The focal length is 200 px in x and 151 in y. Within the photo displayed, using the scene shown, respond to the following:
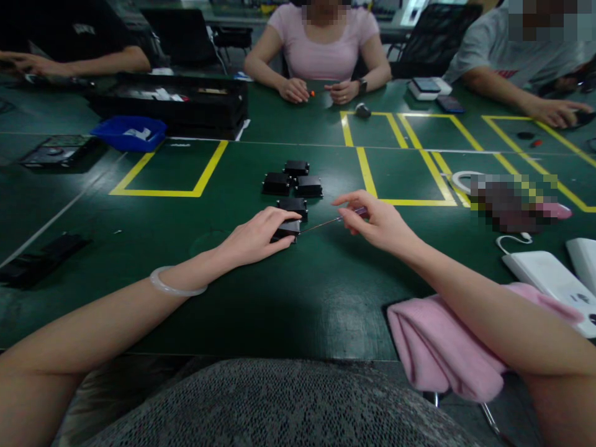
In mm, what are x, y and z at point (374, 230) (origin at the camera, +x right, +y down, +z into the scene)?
(95, 12, 240)

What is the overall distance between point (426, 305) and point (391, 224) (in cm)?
15.2

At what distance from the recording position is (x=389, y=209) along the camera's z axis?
23.9cm

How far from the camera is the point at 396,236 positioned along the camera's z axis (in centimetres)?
23.2

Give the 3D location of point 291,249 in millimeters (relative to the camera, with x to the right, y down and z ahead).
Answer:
(-10, 58, 325)

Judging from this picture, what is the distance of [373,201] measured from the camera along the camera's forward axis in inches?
9.45

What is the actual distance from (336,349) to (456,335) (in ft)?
0.476

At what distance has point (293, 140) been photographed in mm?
563

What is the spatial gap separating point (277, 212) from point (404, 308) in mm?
247

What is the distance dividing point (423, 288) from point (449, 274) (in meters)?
0.088

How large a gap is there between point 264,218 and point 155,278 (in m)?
0.167

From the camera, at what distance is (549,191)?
0.416m

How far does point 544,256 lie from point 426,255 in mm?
248

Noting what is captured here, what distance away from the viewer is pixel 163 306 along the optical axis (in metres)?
0.236

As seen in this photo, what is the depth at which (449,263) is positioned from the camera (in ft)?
0.711

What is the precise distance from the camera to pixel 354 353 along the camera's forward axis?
0.244 m

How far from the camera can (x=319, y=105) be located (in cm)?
71.5

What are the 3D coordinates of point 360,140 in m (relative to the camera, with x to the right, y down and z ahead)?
(0.179, -0.315, 0.567)
